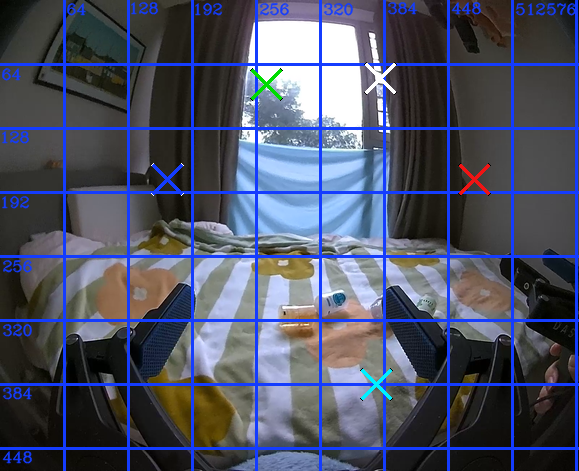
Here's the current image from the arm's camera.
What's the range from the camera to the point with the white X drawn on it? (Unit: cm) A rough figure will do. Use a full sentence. Along the camera's viewing axis, the point with the white X drawn on it is 118 cm out.
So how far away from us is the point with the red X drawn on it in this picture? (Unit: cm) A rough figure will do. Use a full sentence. From where the picture was taken, the point with the red X drawn on it is about 101 cm away.
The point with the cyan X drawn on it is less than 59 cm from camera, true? yes
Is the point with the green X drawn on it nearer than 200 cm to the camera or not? yes
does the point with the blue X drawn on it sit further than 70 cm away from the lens yes
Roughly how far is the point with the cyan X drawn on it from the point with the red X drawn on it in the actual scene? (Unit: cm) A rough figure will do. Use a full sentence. The distance separating the point with the cyan X drawn on it and the point with the red X drawn on it is roughly 134 cm.
